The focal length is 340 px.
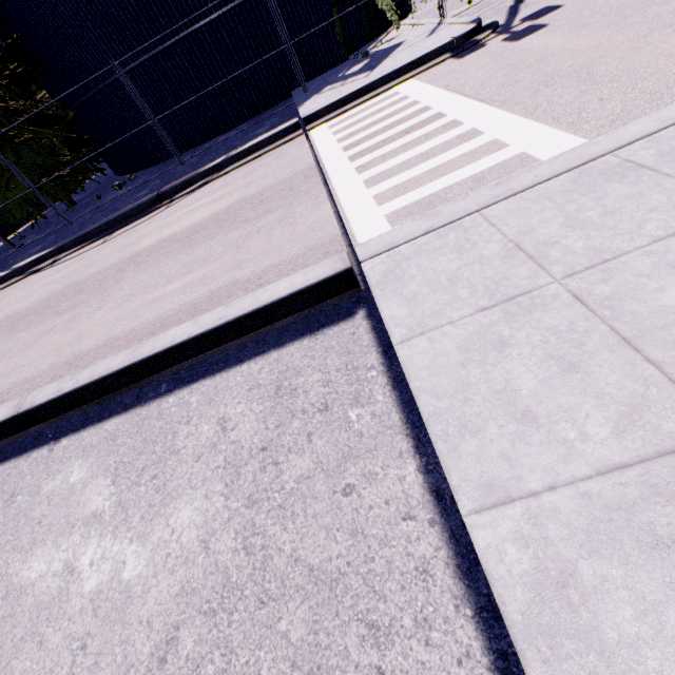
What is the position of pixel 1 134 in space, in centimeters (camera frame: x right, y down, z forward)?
(-1187, -717, 1192)

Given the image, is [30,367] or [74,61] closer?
[30,367]

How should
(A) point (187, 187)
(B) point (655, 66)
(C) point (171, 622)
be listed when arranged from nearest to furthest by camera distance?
(C) point (171, 622) < (B) point (655, 66) < (A) point (187, 187)

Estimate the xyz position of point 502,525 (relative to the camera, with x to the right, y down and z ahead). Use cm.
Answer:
(79, 90, 161)

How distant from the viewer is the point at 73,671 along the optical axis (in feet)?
7.59

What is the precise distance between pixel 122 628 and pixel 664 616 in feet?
10.3

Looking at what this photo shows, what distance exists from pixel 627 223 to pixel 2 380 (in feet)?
28.6

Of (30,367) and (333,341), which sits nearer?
(333,341)

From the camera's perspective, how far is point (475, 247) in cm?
300

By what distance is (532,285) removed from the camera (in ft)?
8.14

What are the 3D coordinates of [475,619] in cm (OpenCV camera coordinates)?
(72, 148, 177)

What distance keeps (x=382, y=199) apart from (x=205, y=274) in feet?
9.89

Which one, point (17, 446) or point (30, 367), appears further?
point (30, 367)

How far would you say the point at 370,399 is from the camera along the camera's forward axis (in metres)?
2.93

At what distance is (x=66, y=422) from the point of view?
4.53 metres

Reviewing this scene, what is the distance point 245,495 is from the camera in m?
2.77

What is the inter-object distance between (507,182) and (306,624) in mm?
4039

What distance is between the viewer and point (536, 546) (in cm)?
151

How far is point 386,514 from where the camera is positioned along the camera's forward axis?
227 centimetres

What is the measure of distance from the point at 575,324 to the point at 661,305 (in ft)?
1.50

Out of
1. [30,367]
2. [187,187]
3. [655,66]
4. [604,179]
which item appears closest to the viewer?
[604,179]

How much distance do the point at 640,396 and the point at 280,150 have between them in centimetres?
934

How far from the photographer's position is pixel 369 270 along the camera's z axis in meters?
3.37
